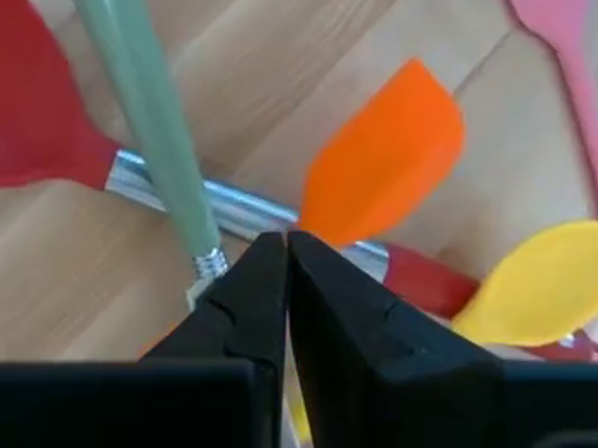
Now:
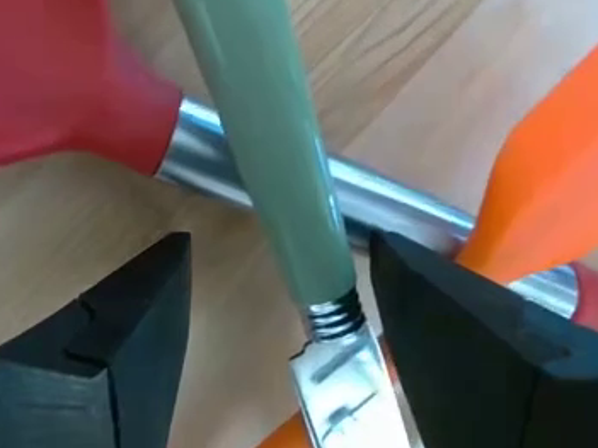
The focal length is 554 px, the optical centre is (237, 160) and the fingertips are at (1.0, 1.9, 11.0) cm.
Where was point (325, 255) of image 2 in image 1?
[203, 229]
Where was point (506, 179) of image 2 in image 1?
[316, 187]
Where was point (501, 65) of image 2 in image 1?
[341, 117]
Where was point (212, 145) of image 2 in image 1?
[139, 175]
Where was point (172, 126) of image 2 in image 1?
[111, 163]
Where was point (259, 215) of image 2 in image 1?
[171, 216]
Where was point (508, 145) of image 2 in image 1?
[315, 167]
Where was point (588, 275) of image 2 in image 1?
[403, 252]
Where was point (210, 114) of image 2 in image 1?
[138, 158]
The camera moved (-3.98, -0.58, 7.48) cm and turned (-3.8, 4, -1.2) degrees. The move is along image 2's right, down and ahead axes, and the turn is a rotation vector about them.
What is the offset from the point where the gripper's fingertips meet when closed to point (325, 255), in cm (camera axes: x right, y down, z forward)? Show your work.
In image 1: (203, 229)
Lens distortion: small
Without the rotation = (203, 229) rotated by (3.8, -4, 1.2) degrees = (163, 191)
Parallax in x = 163 − 325 = -162 px
Pixels from centre = 163 − 237 = -74 px
Depth = (focal length × move right − pixels from centre × move ahead) ÷ parallax = (554 × (-3.98) − (-74) × 7.48) ÷ (-162) = (-2204.92 − (-553.52)) ÷ (-162) = -1651.4 ÷ (-162) = 10.2 cm
Right of the camera = (x − centre x) × depth ÷ focal length = (325 − 237) × 10.2 ÷ 554 = 1.6 cm
Down from the camera = (y − centre y) × depth ÷ focal length = (255 − 160) × 10.2 ÷ 554 = 1.7 cm
From the fingertips = (right, down, depth) − fingertips = (1.6, 1.7, 10.2) − (1.0, 1.9, 11.0) = (0.6, -0.2, -0.8) cm
Is that point where the fingertips would close? yes
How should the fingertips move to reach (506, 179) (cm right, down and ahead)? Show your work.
In image 1: (316, 187)
Lens distortion: small
Without the rotation = (316, 187) rotated by (3.8, -4, 1.2) degrees = (277, 151)
Parallax in x = 277 − 506 = -229 px
Pixels from centre = 277 − 237 = 40 px
Depth = (focal length × move right − pixels from centre × move ahead) ÷ parallax = (554 × (-3.98) − 40 × 7.48) ÷ (-229) = (-2204.92 − 299.2) ÷ (-229) = -2504.12 ÷ (-229) = 10.9 cm
Right of the camera = (x − centre x) × depth ÷ focal length = (506 − 237) × 10.9 ÷ 554 = 5.3 cm
Down from the camera = (y − centre y) × depth ÷ focal length = (179 − 160) × 10.9 ÷ 554 = 0.4 cm
From the fingertips = (right, down, depth) − fingertips = (5.3, 0.4, 10.9) − (1.0, 1.9, 11.0) = (4.3, -1.5, -0.1) cm
Is that point where the fingertips would close? maybe
